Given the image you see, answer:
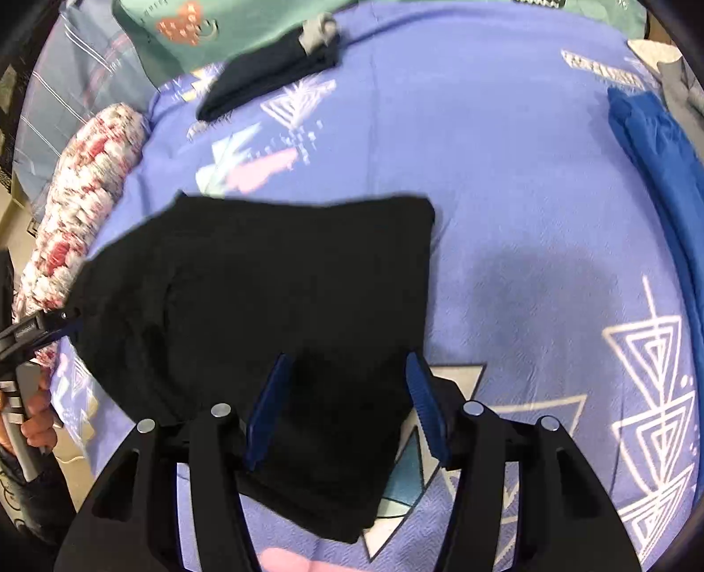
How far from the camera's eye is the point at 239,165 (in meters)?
0.274

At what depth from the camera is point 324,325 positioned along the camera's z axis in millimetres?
147

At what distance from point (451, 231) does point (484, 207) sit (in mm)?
30

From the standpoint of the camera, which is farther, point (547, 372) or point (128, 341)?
point (128, 341)

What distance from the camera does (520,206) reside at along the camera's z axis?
0.484 ft

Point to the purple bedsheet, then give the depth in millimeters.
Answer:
(521, 246), 138 millimeters

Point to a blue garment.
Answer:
(658, 175)

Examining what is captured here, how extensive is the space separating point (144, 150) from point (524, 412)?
801 mm

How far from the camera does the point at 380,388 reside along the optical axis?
12.6cm

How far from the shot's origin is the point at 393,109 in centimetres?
22.2

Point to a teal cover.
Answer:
[229, 25]

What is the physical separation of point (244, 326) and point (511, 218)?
0.599 ft

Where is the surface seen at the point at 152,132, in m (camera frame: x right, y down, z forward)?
(-0.526, -0.409, 0.490)

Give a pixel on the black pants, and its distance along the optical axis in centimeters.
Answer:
(281, 282), 16.6 centimeters

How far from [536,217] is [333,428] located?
0.171 m

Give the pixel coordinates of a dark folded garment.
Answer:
[273,73]

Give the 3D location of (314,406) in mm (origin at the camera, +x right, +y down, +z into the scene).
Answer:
(-19, 61, 129)

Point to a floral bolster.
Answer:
(87, 185)

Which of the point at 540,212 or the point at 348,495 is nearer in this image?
the point at 348,495

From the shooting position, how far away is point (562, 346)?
0.355ft

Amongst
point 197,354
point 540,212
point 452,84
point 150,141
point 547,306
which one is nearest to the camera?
point 547,306

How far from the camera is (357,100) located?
24.4cm

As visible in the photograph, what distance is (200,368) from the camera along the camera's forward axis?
0.161 metres
